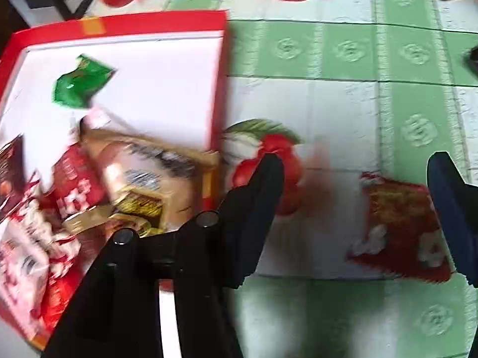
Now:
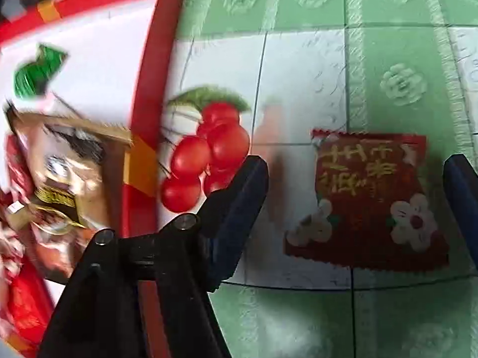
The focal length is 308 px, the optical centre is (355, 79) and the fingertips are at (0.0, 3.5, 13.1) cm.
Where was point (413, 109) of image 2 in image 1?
[426, 149]
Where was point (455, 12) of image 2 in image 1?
[459, 74]
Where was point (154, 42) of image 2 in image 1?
[219, 77]
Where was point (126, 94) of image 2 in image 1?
[194, 120]
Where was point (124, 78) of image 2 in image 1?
[190, 105]
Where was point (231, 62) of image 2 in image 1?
[282, 101]
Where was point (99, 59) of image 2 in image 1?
[155, 82]
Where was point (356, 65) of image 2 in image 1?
[385, 113]
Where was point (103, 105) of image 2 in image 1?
[161, 126]
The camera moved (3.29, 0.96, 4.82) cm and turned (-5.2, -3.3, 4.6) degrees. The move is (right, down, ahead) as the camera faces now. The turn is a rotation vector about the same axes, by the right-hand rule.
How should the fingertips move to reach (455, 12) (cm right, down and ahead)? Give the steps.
Same point in image 1: (459, 74)
Lens distortion: too large to triangulate
Depth ≈ 18.2 cm
Right of the camera ≈ 6.3 cm
Down from the camera ≈ -4.2 cm
From the fingertips = (right, down, depth) - fingertips = (6.3, -4.2, 18.2) - (0.0, 3.5, 13.1) = (6.3, -7.7, 5.1) cm
Between the fingers? no
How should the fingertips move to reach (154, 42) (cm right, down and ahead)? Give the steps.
Same point in image 1: (219, 77)
Lens distortion: too large to triangulate
Depth ≈ 14.6 cm
Right of the camera ≈ -11.3 cm
Down from the camera ≈ -2.1 cm
From the fingertips = (right, down, depth) - fingertips = (-11.3, -2.1, 14.6) - (0.0, 3.5, 13.1) = (-11.3, -5.6, 1.5) cm
Between the fingers? no
